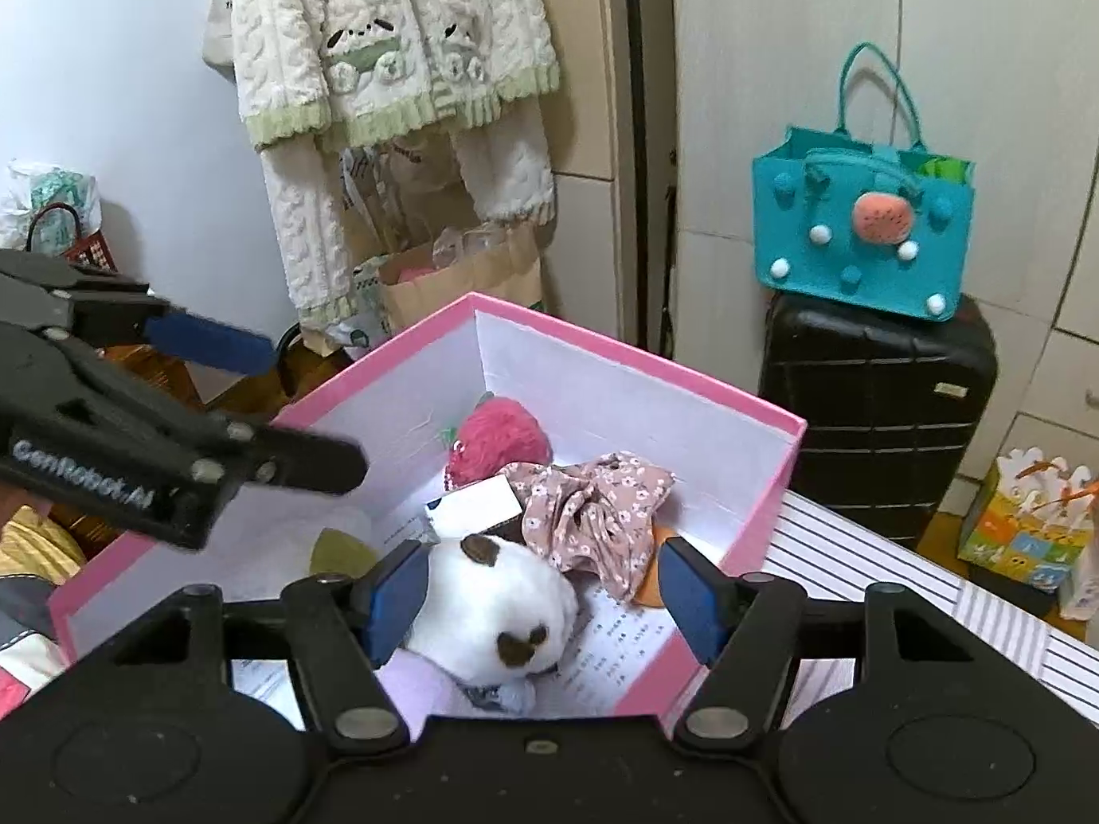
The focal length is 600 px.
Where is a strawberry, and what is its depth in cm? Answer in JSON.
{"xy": [498, 438], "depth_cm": 33.1}
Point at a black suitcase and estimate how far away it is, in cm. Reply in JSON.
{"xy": [876, 416], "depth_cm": 75.3}
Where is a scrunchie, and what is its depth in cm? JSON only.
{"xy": [588, 504], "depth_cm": 26.2}
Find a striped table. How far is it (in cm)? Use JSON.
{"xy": [1007, 629], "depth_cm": 24.6}
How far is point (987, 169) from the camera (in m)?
0.635
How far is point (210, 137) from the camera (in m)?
1.125
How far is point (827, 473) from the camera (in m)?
0.846
